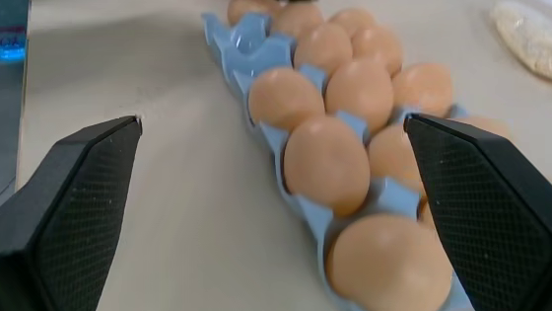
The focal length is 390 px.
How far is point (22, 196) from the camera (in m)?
0.062
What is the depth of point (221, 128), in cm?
24.4
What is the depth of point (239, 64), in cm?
27.3
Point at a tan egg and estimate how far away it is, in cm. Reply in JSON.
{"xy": [284, 98], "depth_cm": 21.6}
